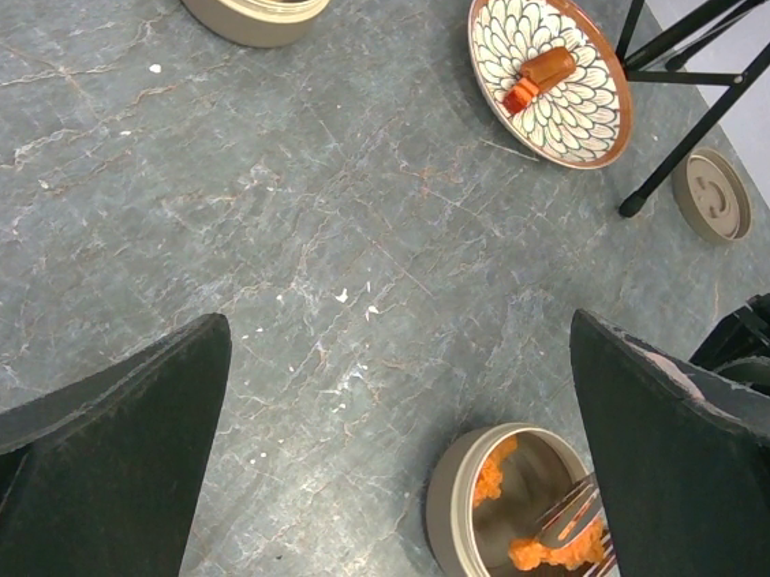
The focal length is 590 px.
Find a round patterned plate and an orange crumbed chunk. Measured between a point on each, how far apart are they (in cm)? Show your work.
Round patterned plate: pixel (575, 123), depth ~ 59.6 cm
Orange crumbed chunk: pixel (490, 478), depth ~ 39.3 cm
Offset in the image plane ~ 30.4 cm
Depth offset = 59.6 - 39.3 = 20.3 cm
Total distance = sqrt(offset in the image plane**2 + depth offset**2) = sqrt(30.4**2 + 20.3**2) = 36.6 cm
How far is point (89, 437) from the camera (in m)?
0.082
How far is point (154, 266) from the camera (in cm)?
36.4
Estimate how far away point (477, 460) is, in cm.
37.5
